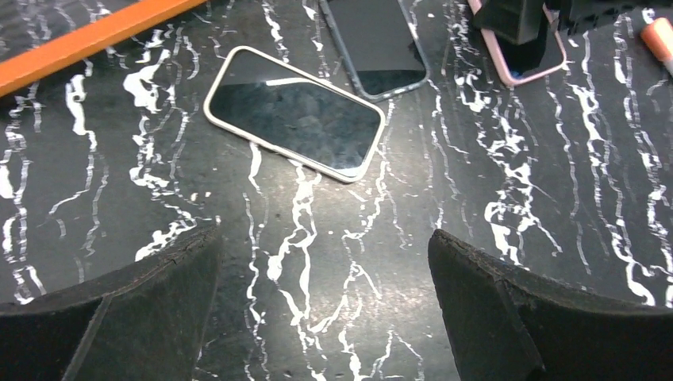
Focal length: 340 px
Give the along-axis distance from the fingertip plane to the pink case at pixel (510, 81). The approach depth from the fingertips to the pink case is about 22.7 centimetres.
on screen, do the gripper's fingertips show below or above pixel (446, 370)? The gripper's fingertips appear above pixel (446, 370) in the 2D image.
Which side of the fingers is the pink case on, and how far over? Relative to the jaws, the side-to-side position of the pink case is 18.6 centimetres to the right.
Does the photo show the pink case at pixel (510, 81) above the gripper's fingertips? Yes.
